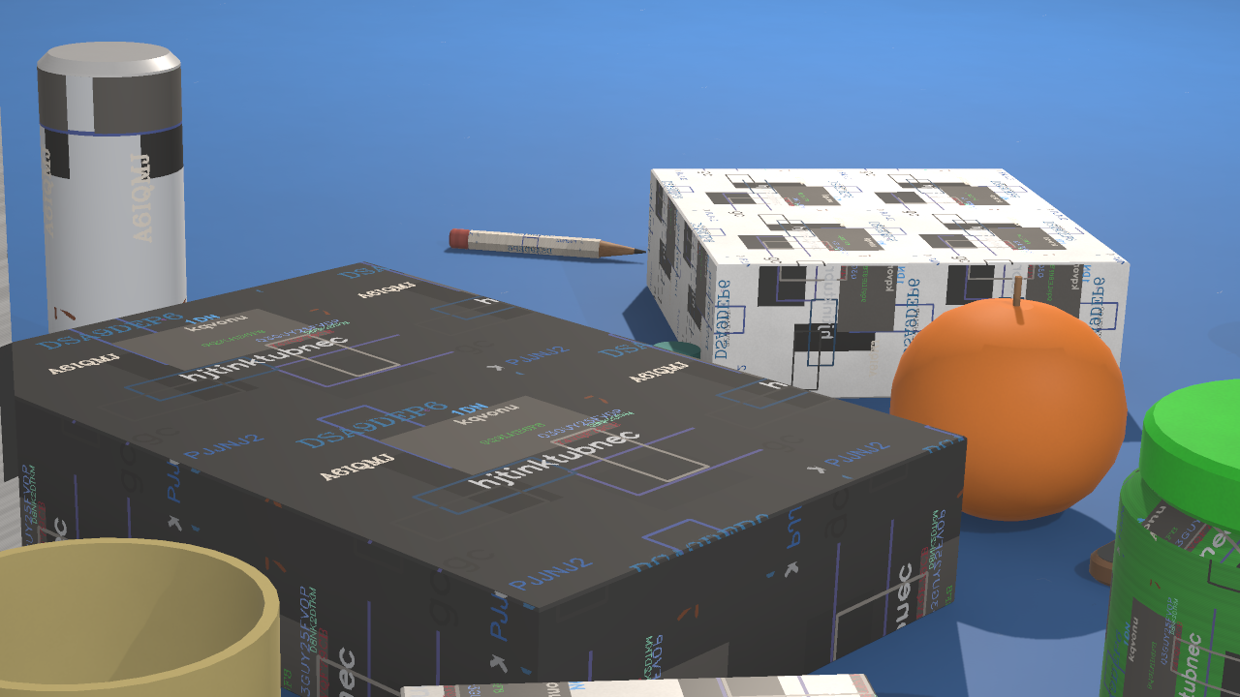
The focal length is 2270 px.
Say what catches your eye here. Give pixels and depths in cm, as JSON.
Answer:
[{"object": "can", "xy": [111, 181], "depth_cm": 84.5}, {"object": "box", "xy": [858, 265], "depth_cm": 89.6}]

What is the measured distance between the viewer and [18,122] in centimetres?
137.3

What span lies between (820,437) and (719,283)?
202 mm

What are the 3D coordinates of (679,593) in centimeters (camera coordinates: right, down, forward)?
(1.6, 6.6, 60.8)

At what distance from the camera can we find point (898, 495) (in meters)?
0.68

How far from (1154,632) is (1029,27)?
4.587 ft

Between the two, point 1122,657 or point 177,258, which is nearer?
point 1122,657

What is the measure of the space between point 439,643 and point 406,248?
0.54 metres

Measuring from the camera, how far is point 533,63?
1.62 m

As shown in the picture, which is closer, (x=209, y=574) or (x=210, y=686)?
(x=210, y=686)

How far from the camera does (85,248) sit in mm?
852

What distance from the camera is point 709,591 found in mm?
618

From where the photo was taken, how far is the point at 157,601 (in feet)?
1.66

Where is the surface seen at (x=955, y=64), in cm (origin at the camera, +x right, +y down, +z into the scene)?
(24.8, -21.0, 167.4)

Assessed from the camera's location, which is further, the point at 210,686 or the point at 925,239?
the point at 925,239

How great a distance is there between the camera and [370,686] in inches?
24.29

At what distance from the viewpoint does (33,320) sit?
3.215 ft

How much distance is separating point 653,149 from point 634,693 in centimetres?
87.1
